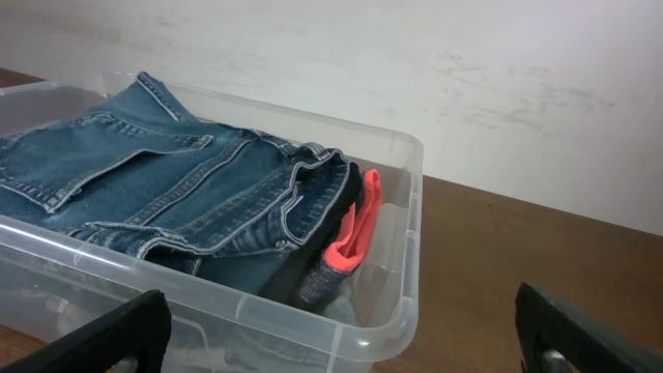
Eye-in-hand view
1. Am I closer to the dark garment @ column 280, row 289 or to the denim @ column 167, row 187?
dark garment
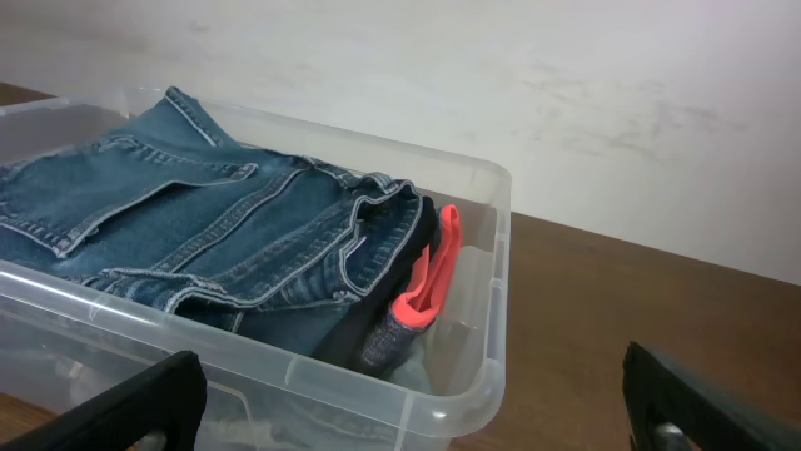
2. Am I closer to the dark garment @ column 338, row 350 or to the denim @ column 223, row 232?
dark garment
